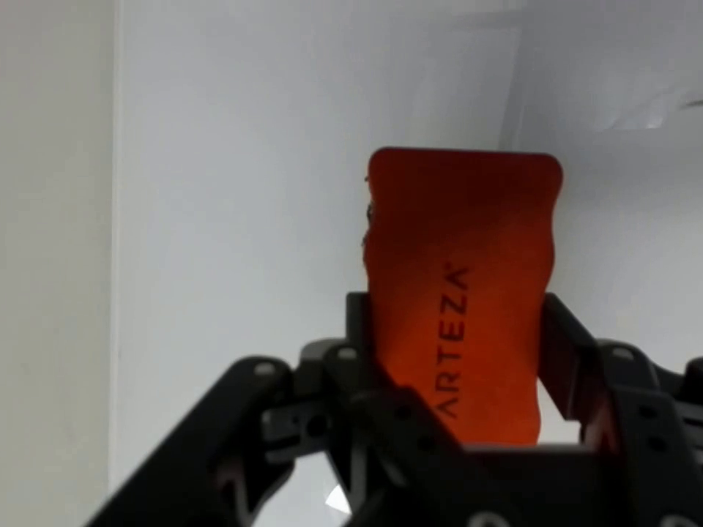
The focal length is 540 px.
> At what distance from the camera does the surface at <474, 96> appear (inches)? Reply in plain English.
The estimated depth of the surface at <474, 96> from the camera is 7.7 in.
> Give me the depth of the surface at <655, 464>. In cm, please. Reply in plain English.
The estimated depth of the surface at <655, 464> from the camera is 8.2 cm.
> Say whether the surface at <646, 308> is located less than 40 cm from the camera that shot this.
yes
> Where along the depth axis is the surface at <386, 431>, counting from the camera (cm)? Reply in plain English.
The distance from the camera to the surface at <386, 431> is 9.1 cm.
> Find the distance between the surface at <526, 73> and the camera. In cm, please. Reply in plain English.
The distance from the camera to the surface at <526, 73> is 18.6 cm.
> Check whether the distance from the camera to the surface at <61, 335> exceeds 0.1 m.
yes
